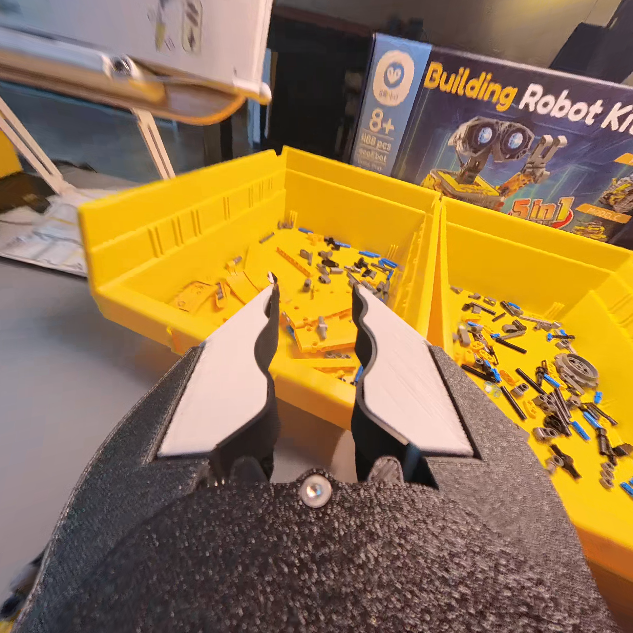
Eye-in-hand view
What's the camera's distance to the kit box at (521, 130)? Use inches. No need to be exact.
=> 11 in
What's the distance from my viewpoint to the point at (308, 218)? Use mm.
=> 401 mm
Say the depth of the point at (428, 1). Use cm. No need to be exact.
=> 124 cm
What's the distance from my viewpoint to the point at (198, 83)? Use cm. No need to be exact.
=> 18 cm
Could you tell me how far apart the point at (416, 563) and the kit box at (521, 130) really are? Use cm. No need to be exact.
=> 38 cm
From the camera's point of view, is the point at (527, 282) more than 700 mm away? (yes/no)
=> no
